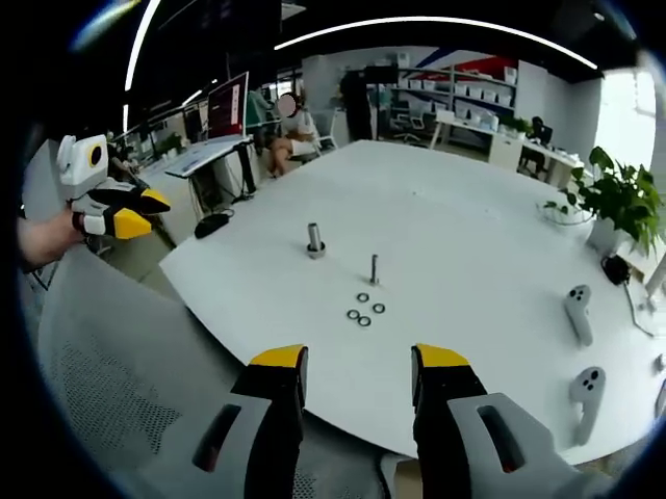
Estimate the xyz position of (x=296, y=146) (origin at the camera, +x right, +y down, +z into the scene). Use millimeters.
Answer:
(-582, -1160, 2190)

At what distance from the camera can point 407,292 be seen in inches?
13.04

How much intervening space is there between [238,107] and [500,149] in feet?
8.966

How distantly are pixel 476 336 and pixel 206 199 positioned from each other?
9.008 ft

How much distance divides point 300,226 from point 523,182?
3.111 feet

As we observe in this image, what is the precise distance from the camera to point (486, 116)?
223.1 centimetres

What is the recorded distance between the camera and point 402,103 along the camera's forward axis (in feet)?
14.021

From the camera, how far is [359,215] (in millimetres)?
509

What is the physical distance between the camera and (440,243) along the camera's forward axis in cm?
41.7

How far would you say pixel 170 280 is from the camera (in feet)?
1.217

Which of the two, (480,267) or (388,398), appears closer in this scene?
(388,398)

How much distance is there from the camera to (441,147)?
3.686 m

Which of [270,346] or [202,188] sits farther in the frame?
[202,188]

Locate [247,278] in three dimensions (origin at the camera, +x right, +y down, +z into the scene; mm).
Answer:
(-185, 49, 371)

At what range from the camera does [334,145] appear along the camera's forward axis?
220.8cm

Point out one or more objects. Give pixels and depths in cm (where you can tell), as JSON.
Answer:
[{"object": "thin stud", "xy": [374, 267], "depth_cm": 32.5}, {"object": "long ceiling light strip", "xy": [415, 19]}, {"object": "washer", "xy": [364, 320], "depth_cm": 29.8}, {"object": "white table", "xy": [468, 239], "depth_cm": 42.3}]

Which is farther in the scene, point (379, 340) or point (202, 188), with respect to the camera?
point (202, 188)

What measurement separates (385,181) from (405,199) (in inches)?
5.08
